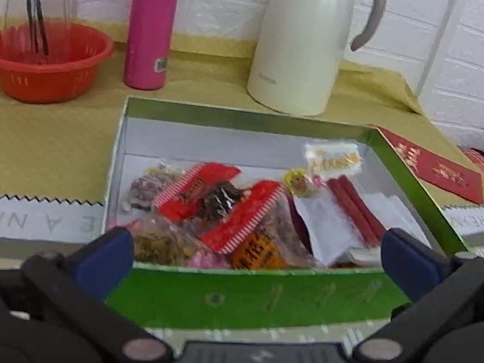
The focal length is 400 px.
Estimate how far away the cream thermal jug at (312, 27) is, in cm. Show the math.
True size ≈ 14.4 cm
Endpoints: (267, 7), (359, 48)
Size in the image = √((359 − 267)² + (48 − 7)²) = 101 px
Depth = focal length × true size / size in the image = 400 × 14.4 / 101 = 57.0 cm
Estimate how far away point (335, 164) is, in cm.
34.0
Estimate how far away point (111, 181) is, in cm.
26.7
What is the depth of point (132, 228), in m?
0.255
